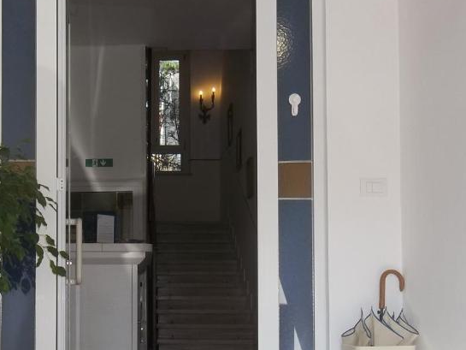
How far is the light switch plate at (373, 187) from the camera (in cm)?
406.6
